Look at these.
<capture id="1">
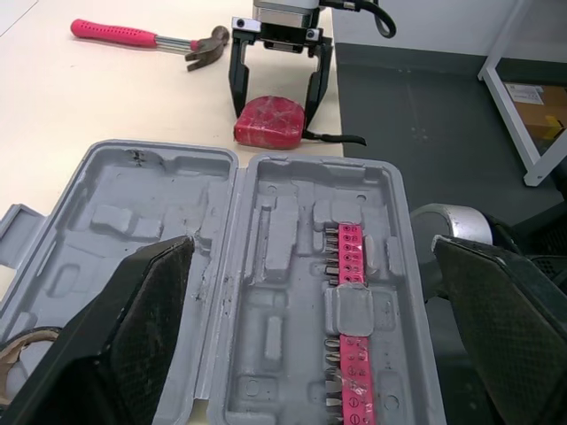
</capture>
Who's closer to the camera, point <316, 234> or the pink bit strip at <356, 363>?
the pink bit strip at <356, 363>
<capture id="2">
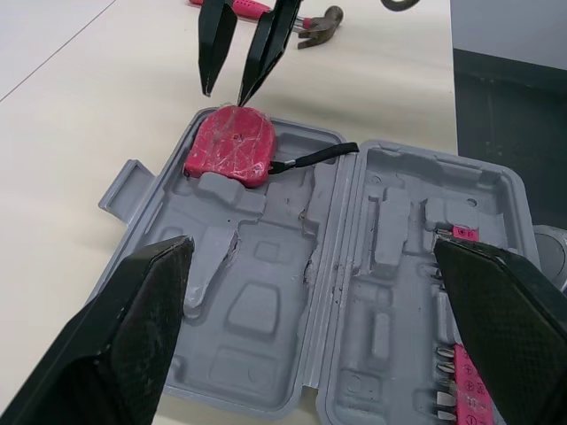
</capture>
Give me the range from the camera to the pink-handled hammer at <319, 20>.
~37.4cm
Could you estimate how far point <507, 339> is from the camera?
~6.9cm
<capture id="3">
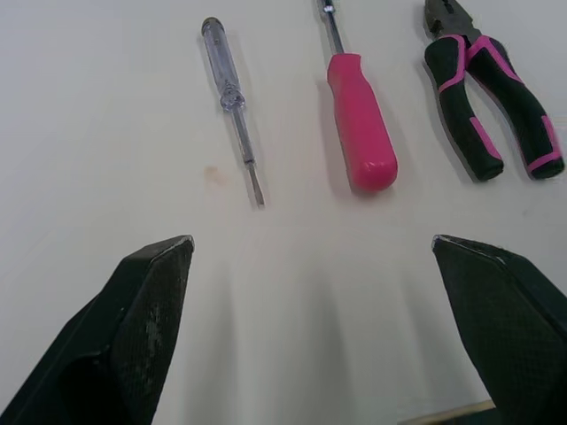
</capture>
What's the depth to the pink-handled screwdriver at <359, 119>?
~16.9cm
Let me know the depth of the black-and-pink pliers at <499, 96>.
~19.9cm
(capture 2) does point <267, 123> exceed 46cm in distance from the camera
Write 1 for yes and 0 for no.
0
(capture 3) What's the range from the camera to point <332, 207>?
~16.9cm
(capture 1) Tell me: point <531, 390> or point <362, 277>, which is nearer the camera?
point <531, 390>
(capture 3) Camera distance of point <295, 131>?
~18.9cm
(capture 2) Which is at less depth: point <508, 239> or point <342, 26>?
point <508, 239>
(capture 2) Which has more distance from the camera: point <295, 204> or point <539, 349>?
point <295, 204>
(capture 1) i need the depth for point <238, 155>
~30.3cm
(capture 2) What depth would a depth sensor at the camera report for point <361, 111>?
~31.3cm
